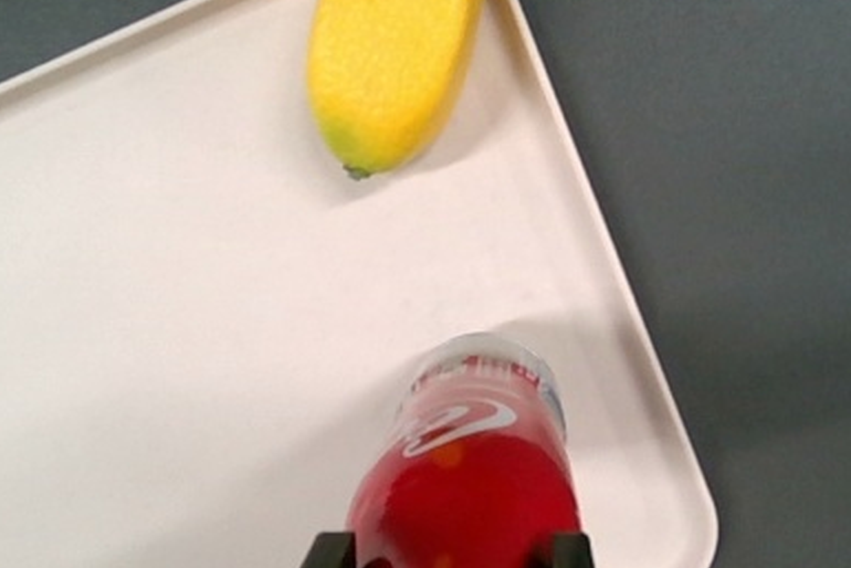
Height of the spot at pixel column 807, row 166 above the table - 0 cm.
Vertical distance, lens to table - 30 cm.
